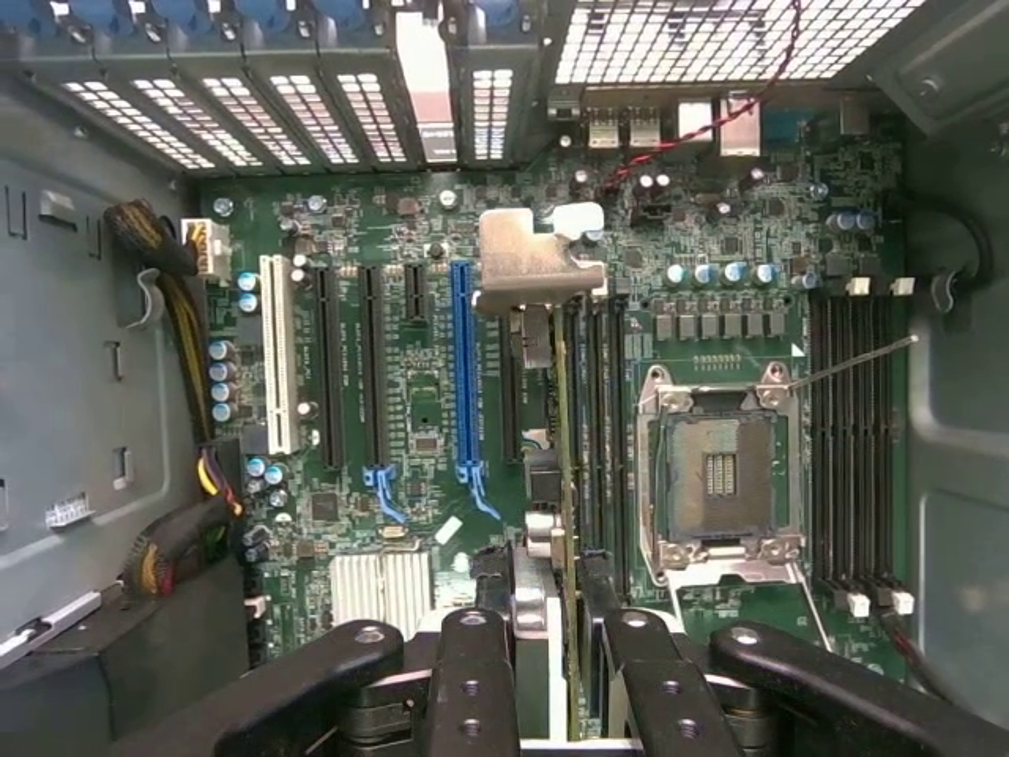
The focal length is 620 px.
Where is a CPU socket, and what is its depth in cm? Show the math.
Location: (719, 473)
Edge pixels: (716, 387), (721, 577)
Size in pixels = sqrt((721 - 716)^2 + (577 - 387)^2) = 190 px
Physical size ≈ 8.6 cm
Depth = focal length * physical size / size in pixels = 620 * 8.6 / 190 = 28.1 cm
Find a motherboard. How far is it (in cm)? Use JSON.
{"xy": [394, 395], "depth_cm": 28.2}
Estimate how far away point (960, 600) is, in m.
0.265
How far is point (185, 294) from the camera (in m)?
0.255
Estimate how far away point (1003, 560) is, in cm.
24.2
